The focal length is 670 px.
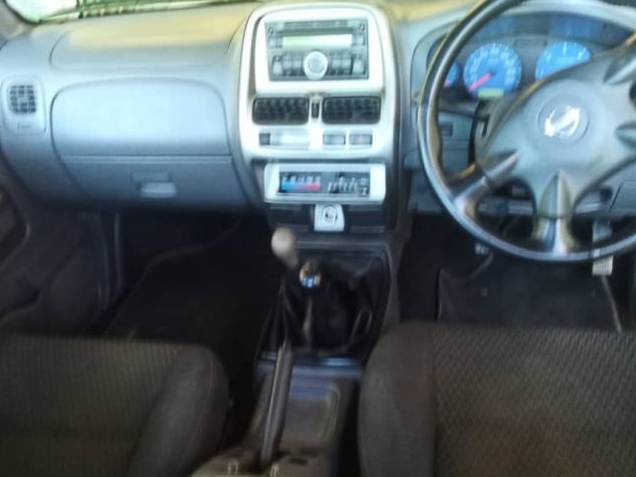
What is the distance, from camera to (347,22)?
4.11 ft

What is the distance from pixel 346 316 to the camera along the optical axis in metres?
1.40

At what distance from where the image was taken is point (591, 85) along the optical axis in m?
1.04

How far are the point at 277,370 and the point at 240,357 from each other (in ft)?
2.25

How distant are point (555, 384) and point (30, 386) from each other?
0.93 m

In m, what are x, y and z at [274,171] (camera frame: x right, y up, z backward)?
(-0.09, 0.13, -1.36)

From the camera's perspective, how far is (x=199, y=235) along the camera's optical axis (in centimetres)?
210

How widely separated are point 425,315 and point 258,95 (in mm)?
769

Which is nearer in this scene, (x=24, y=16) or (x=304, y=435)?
(x=304, y=435)

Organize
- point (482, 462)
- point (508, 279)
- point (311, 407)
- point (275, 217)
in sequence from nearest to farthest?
point (482, 462) < point (311, 407) < point (275, 217) < point (508, 279)

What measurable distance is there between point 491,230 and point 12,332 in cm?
107

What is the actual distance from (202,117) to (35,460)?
0.71 meters

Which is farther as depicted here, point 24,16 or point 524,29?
point 24,16

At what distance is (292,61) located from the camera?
50.7 inches

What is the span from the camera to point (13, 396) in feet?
3.97

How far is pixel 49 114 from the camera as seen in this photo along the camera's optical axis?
1.48m

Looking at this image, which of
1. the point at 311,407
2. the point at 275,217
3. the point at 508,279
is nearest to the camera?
the point at 311,407

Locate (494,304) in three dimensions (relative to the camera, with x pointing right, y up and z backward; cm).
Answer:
(46, -17, -174)

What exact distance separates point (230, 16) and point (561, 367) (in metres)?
0.95

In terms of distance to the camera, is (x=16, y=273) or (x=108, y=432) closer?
(x=108, y=432)

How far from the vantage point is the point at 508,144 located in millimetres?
1094

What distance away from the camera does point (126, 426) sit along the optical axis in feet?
3.77

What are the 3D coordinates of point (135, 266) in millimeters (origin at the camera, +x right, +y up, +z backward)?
(-545, -84, -2031)
